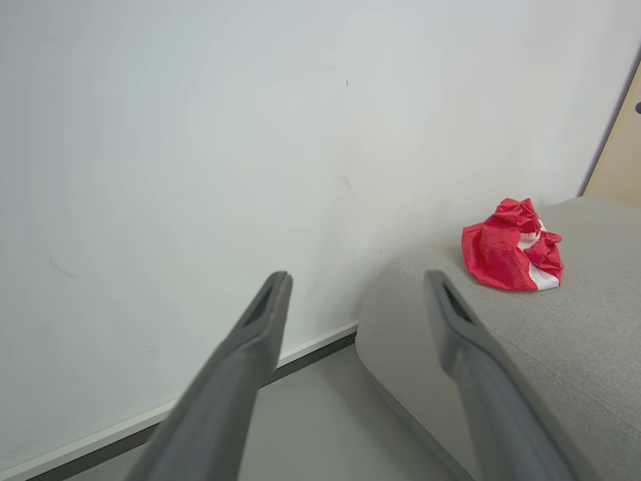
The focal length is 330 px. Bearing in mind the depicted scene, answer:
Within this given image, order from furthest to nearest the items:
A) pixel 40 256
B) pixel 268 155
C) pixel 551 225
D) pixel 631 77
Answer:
pixel 631 77
pixel 551 225
pixel 268 155
pixel 40 256

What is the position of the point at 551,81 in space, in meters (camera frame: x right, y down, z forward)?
(0.656, -0.456, 0.869)

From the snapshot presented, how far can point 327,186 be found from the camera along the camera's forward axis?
0.587 meters

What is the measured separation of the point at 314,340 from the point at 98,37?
635 mm

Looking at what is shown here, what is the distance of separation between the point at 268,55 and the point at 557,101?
95.8 centimetres

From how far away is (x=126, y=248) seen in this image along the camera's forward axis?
0.443m

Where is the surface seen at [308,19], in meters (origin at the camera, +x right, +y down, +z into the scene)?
(-0.016, -0.301, 0.451)

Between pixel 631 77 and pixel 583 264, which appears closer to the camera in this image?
pixel 583 264

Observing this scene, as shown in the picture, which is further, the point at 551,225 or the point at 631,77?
the point at 631,77

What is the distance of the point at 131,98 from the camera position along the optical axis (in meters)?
0.381

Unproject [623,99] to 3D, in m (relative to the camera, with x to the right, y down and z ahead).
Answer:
(1.306, -0.616, 1.268)

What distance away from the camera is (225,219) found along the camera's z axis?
1.656ft

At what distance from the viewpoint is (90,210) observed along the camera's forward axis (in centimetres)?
40.3

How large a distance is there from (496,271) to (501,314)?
73mm

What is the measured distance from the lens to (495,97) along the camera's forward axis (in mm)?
756

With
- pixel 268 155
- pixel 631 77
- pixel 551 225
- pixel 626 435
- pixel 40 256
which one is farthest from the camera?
pixel 631 77

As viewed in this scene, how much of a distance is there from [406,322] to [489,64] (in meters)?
0.597

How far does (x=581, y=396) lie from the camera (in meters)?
0.345

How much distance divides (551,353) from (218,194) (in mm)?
503

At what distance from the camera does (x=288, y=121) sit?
0.496 meters

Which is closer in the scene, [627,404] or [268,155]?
[627,404]

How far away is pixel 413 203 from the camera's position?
750mm

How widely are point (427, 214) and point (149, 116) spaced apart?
0.623m
